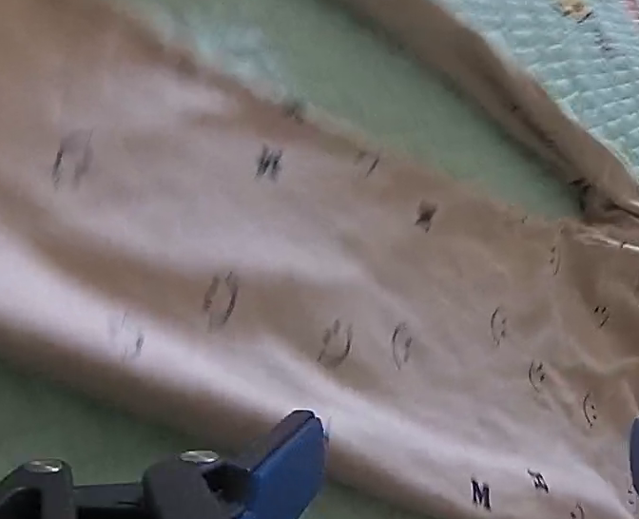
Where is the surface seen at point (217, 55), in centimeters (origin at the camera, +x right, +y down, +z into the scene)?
(-4.1, -7.6, 26.2)

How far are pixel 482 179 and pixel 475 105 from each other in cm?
5.2

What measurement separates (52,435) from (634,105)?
62.7cm

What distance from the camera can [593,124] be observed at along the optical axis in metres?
0.526

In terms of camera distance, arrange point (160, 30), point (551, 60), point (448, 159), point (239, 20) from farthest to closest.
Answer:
point (551, 60) → point (448, 159) → point (239, 20) → point (160, 30)

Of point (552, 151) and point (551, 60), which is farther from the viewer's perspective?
point (551, 60)

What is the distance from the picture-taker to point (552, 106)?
378mm

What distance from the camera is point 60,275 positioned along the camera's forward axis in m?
0.179

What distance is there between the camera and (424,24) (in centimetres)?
34.3

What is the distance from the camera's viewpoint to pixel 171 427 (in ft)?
0.615

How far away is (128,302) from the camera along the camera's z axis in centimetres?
19.0

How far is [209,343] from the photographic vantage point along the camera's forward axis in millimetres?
203

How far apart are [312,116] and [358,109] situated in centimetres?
4.0

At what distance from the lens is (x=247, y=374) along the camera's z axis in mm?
207

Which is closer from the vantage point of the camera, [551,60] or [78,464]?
[78,464]

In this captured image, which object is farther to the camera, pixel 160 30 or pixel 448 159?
pixel 448 159

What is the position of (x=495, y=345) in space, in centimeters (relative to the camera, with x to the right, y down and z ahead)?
(7.7, 3.8, 30.5)

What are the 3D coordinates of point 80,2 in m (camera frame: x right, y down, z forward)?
(-0.083, -0.084, 0.218)

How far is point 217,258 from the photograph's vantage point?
22.0 centimetres

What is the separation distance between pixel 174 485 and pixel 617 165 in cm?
38.6

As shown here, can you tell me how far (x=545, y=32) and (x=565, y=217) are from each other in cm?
21.1

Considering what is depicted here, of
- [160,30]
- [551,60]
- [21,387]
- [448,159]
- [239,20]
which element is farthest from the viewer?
[551,60]

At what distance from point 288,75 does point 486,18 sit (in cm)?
23.5
